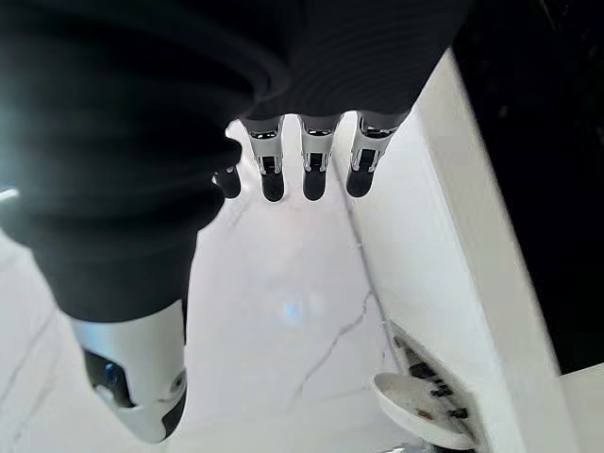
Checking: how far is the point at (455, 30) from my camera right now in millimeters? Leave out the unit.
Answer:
73
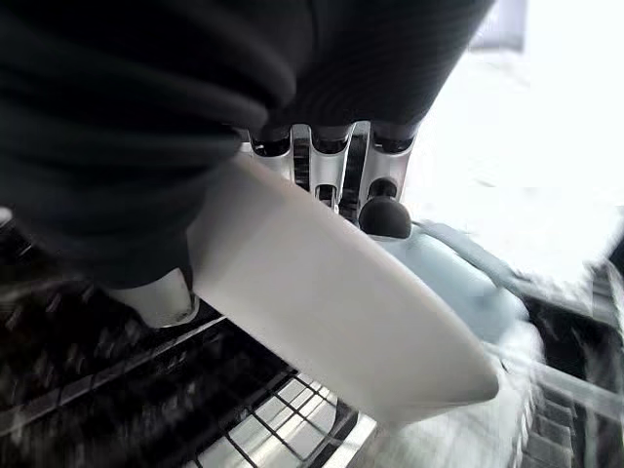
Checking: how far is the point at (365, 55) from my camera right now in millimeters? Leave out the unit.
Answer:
60
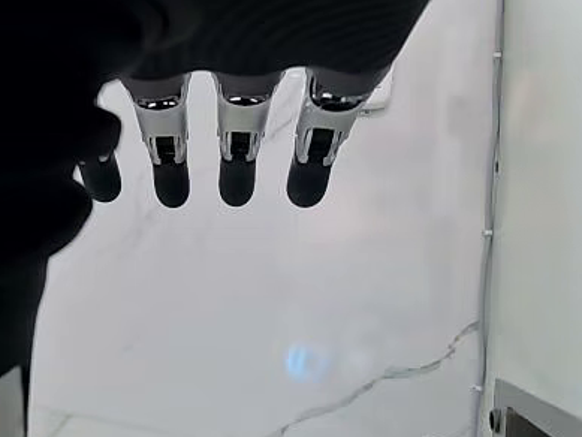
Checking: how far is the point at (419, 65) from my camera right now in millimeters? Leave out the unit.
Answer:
767
